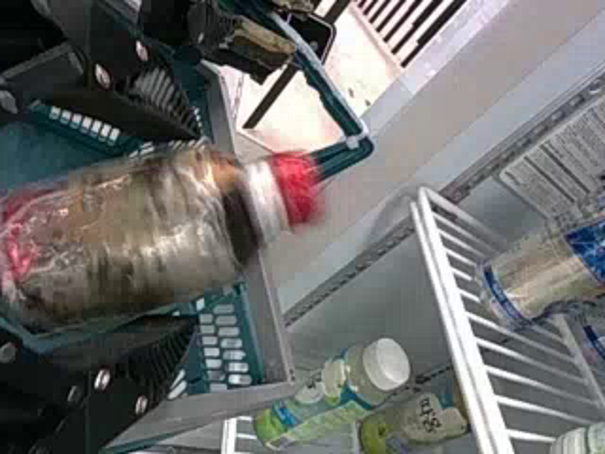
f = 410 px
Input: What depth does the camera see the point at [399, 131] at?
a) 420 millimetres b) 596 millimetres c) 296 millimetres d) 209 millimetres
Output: c) 296 millimetres
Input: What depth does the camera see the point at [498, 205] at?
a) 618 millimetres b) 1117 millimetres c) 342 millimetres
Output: c) 342 millimetres
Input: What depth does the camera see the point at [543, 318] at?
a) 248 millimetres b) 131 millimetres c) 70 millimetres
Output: a) 248 millimetres
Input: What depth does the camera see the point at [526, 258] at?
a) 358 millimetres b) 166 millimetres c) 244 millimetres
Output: c) 244 millimetres
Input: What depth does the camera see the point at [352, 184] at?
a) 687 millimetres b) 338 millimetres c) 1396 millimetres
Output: b) 338 millimetres
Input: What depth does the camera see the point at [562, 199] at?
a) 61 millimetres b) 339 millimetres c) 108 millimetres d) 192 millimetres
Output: b) 339 millimetres
